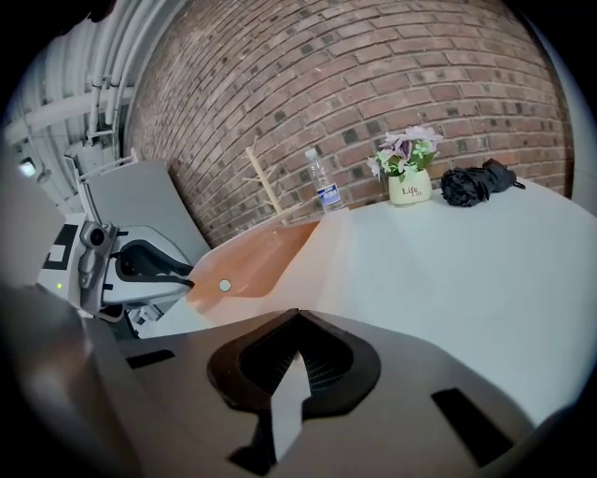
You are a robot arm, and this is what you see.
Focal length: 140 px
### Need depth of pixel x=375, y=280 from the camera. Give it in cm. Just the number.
18.7

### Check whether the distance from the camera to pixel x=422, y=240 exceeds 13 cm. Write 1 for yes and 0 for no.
1

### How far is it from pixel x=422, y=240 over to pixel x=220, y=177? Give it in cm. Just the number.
80.4

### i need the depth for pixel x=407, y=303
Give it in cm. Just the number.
13.3

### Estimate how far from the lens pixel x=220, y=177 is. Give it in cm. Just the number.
61.8

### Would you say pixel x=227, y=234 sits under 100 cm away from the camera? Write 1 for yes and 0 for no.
1

